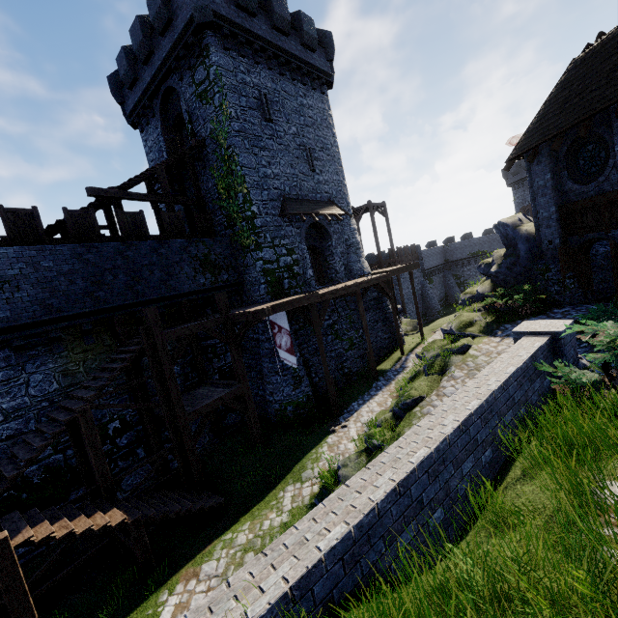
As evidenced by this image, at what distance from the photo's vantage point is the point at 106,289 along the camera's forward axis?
1238cm

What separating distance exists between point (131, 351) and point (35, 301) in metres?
3.46

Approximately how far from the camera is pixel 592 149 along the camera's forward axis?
41.2 ft

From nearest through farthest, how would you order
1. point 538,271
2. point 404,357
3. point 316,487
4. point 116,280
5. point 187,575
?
1. point 187,575
2. point 316,487
3. point 116,280
4. point 538,271
5. point 404,357

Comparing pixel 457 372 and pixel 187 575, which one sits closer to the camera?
pixel 187 575

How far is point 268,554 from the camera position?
2.92 meters

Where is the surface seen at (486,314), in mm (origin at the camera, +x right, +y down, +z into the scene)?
(9417, 282, 16422)

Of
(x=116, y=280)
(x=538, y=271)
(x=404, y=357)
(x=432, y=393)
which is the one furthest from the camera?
(x=404, y=357)

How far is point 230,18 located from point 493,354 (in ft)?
66.3

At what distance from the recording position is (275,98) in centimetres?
1827

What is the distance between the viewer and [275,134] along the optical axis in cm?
1798

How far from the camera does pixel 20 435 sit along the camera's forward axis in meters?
10.3

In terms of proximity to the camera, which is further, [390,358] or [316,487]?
[390,358]

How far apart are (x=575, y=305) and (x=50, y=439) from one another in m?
20.0

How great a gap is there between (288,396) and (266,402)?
1.93 meters

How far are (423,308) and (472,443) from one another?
3683cm

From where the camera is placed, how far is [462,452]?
4336 millimetres

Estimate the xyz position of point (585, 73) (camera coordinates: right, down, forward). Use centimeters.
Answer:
(1125, -957, 1257)

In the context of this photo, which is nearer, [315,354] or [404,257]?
[315,354]

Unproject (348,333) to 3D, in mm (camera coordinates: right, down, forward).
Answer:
(2537, 1597, 20047)

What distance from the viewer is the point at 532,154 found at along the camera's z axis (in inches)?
567

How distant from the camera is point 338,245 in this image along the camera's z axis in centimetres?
2145

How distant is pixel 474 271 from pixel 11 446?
51265 mm
